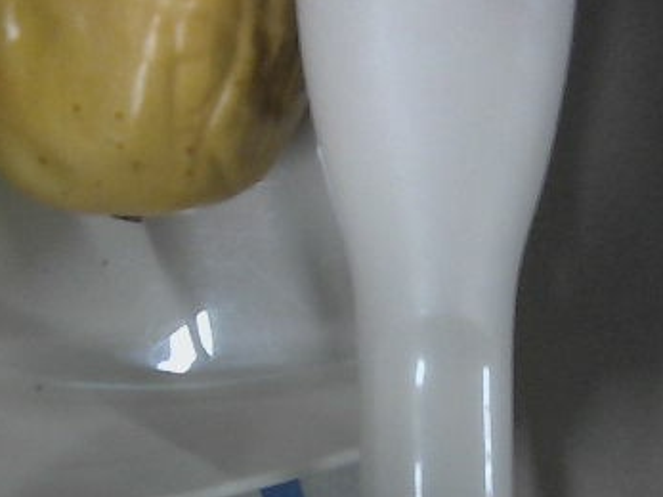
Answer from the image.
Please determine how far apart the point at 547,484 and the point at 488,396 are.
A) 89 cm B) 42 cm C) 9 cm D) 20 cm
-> C) 9 cm
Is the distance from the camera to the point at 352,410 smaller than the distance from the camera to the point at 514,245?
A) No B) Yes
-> A) No
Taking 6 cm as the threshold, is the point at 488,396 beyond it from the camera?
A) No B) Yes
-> B) Yes
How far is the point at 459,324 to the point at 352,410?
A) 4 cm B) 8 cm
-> B) 8 cm
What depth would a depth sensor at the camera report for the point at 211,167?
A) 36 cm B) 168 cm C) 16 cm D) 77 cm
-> C) 16 cm
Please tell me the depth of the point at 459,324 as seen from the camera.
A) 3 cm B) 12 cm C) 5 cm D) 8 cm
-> B) 12 cm
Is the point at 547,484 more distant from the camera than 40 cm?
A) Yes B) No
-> B) No
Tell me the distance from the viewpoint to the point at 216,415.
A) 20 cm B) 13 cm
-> A) 20 cm
